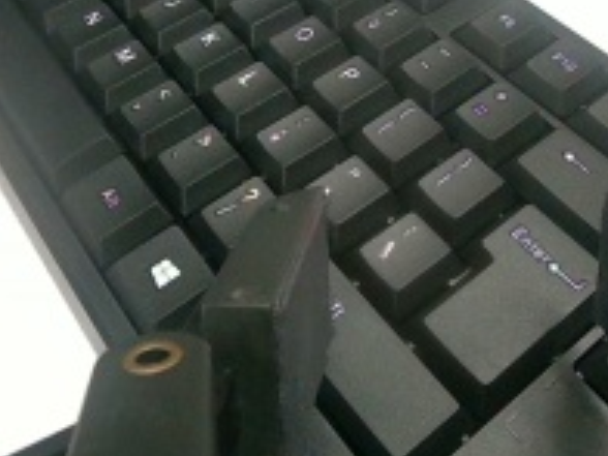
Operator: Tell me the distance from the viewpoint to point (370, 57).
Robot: 6.4 inches
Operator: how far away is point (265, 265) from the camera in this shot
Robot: 3.2 inches
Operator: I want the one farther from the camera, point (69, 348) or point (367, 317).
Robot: point (69, 348)
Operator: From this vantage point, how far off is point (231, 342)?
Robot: 3.0 inches
